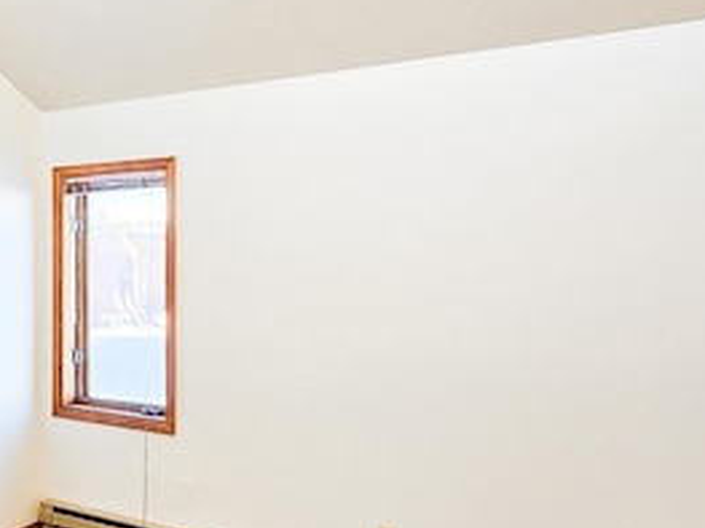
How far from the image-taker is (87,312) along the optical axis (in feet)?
12.5

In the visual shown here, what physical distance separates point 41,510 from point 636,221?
3.13m

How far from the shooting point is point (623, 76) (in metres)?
2.82

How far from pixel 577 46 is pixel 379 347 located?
133 cm

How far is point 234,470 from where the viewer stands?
3352 mm

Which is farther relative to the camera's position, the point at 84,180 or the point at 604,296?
the point at 84,180

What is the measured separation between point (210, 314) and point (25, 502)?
1.50 meters

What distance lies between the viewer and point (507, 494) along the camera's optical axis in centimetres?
293

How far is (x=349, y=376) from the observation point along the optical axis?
314 centimetres

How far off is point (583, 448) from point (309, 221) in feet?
4.46

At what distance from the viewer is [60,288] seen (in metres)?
3.75

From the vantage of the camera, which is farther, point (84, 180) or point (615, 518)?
point (84, 180)

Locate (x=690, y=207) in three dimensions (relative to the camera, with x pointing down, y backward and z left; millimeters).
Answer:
(-186, -2750, -1078)

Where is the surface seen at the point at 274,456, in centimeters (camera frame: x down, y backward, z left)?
(87, -328, 37)

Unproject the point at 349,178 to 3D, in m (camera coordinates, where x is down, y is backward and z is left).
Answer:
(-0.36, -3.15, 0.04)

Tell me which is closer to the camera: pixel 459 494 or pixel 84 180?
pixel 459 494

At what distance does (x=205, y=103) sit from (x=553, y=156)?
1.54 meters

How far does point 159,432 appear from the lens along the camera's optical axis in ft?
11.4

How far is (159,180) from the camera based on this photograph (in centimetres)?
355

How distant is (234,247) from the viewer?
3344 mm

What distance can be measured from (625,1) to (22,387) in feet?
10.4
